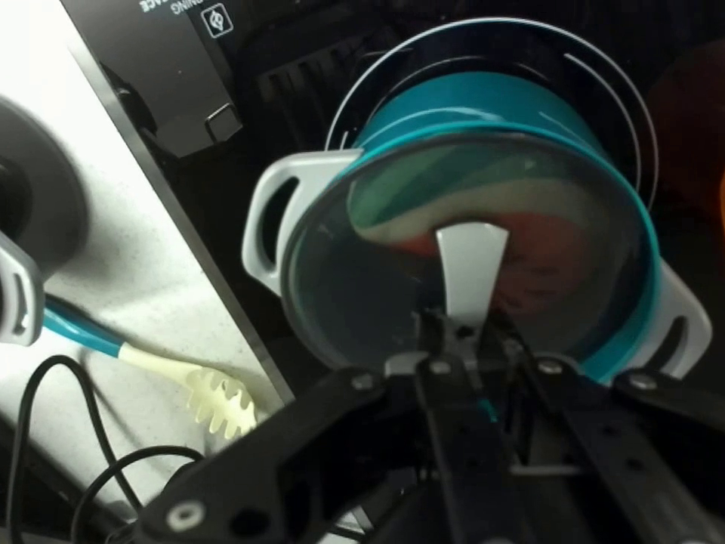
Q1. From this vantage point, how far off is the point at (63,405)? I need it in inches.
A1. 15.5 in

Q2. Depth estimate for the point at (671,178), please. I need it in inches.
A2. 9.1 in

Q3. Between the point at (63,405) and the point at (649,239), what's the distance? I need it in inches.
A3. 15.4 in

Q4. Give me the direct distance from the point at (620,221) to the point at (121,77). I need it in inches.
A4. 8.4 in

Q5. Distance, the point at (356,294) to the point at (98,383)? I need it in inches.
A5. 10.9 in

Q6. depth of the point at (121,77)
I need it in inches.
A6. 9.7 in

